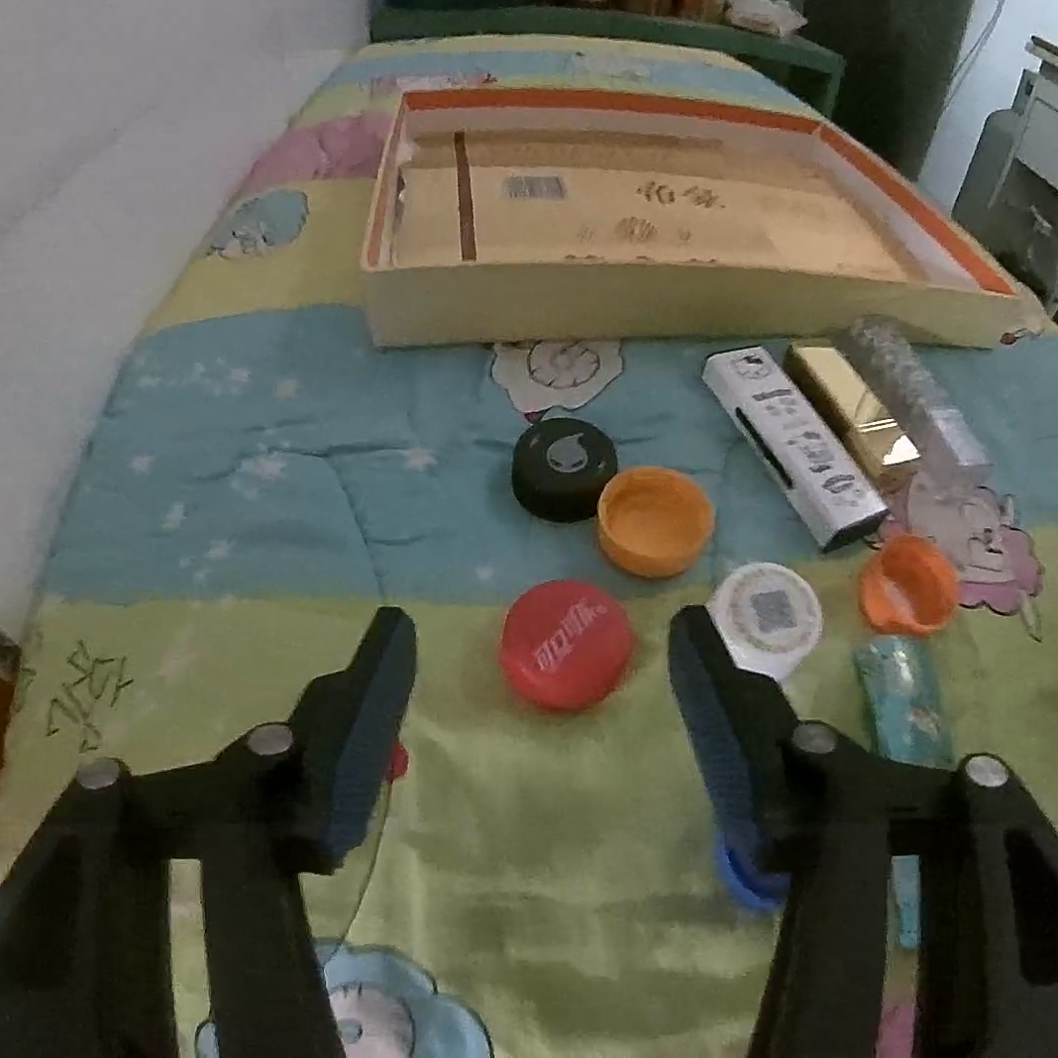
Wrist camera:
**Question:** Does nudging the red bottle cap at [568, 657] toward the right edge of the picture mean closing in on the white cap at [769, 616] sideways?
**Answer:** yes

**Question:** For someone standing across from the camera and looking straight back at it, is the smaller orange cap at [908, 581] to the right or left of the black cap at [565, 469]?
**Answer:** left

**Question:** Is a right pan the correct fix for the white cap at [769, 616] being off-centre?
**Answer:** yes

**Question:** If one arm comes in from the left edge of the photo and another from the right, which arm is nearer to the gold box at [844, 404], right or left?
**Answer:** right

